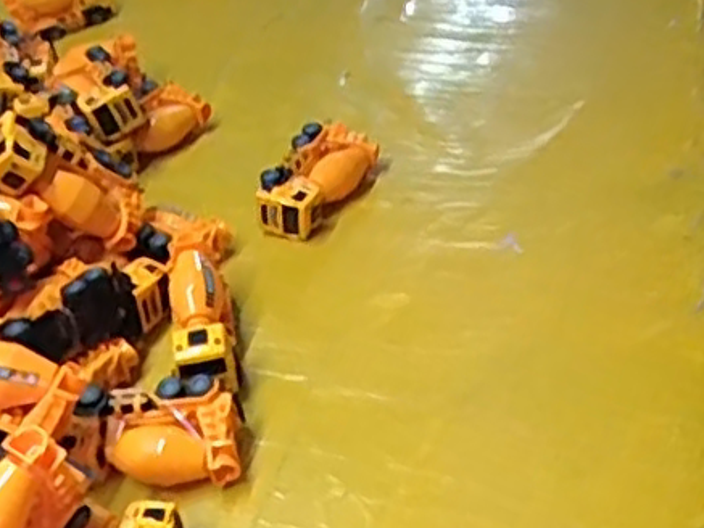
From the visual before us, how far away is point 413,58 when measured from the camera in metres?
0.84

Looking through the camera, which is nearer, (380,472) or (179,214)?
(380,472)

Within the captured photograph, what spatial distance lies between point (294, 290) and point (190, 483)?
161 mm

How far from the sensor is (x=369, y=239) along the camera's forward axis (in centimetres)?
65.2

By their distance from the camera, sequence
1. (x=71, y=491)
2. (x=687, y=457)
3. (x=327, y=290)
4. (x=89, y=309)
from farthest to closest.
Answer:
(x=327, y=290) → (x=89, y=309) → (x=687, y=457) → (x=71, y=491)

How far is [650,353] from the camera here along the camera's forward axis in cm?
55.0

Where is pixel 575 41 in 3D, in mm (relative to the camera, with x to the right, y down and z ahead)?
(203, -202, 852)

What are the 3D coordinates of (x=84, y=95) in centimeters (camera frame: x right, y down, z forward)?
(-20.6, -13.0, 70.7)

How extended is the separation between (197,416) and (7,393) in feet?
0.33

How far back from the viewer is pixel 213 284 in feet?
1.85

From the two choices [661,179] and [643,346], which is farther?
[661,179]

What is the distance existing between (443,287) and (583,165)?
0.17m

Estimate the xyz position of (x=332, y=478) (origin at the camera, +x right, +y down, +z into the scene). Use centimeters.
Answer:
(-1.0, 11.6, 49.7)

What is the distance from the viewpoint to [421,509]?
18.91 inches

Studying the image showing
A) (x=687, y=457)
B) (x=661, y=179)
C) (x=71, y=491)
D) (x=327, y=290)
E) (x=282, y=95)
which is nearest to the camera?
(x=71, y=491)

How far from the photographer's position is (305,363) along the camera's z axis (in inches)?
22.09

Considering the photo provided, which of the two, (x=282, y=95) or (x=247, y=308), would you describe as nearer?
(x=247, y=308)

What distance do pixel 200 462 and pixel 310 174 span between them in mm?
256

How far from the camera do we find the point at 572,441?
508 mm

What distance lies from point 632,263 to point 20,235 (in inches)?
15.16

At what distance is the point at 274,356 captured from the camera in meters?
0.57

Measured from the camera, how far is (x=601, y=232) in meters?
0.63

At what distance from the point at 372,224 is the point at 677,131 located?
0.819 ft
